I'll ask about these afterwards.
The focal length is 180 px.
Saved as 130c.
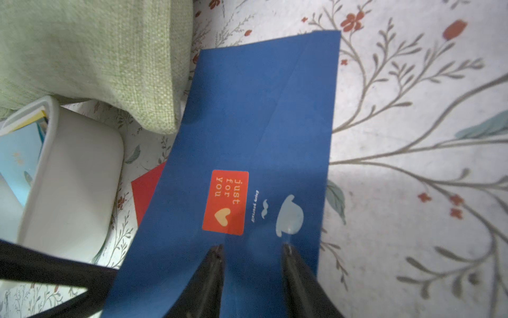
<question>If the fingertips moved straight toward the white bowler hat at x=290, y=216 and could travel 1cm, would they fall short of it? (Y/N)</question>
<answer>Y</answer>
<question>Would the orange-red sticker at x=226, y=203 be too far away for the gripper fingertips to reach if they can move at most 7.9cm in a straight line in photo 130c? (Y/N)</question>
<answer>N</answer>
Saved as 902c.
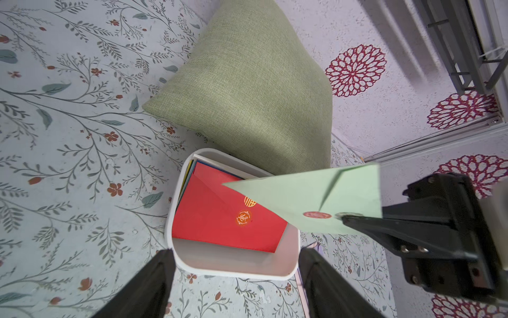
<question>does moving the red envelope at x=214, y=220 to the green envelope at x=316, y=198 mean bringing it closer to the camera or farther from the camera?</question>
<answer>Closer</answer>
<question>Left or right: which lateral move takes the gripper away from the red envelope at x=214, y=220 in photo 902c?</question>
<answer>Right</answer>
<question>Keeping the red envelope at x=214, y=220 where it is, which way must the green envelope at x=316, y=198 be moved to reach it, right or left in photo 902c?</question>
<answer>Left</answer>
